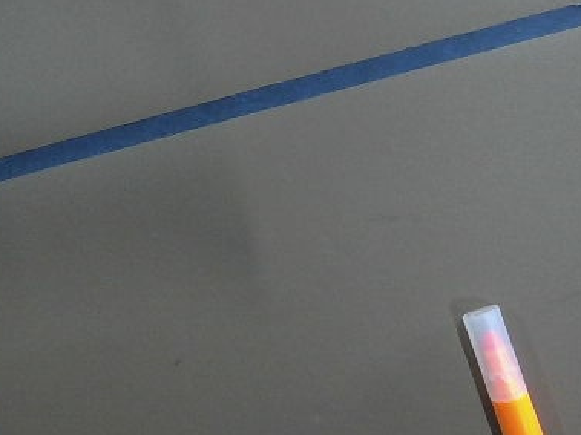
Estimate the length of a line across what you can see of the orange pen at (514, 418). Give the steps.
Actual size ≈ 1.6 cm
Opposite edges: (498, 424), (534, 412)
Apparent size = √((534 − 498)² + (424 − 412)²) = 38 px
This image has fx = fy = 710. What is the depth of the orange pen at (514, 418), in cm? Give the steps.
Distance = focal length × actual size / apparent size = 710 × 1.6 / 38 = 29.9 cm
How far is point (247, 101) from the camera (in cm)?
31.2
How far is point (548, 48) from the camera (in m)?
0.309
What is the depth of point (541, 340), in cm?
30.0
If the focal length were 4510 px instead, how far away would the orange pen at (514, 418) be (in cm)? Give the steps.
Distance = focal length × actual size / apparent size = 4510 × 1.6 / 38 = 189.9 cm
